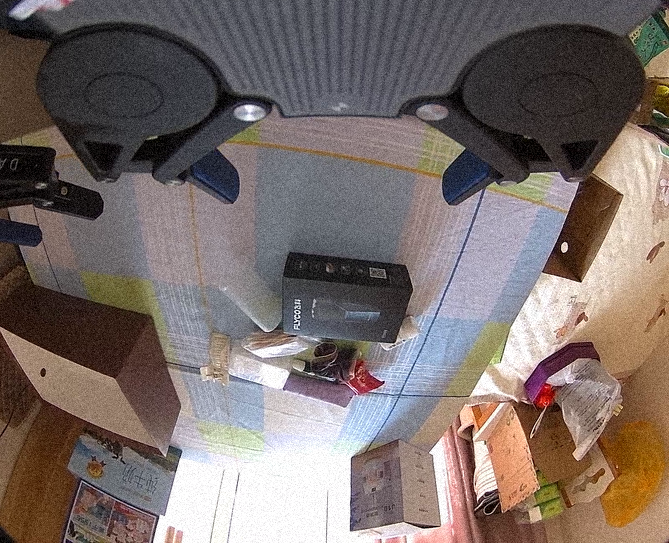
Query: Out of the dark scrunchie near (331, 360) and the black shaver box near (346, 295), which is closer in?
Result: The black shaver box.
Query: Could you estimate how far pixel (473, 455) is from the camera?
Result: 142.0cm.
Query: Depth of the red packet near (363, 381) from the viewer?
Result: 41.6cm.
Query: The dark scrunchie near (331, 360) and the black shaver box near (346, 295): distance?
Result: 11.1cm.
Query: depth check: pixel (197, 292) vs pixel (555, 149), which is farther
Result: Pixel (197, 292).
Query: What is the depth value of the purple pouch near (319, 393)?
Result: 44.8cm.
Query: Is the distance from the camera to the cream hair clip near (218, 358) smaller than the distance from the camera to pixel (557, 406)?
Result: Yes.
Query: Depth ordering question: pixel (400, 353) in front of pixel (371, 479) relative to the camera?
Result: Yes.
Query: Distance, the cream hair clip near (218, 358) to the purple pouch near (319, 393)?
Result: 15.8cm.
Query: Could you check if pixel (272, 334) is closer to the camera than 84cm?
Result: Yes.
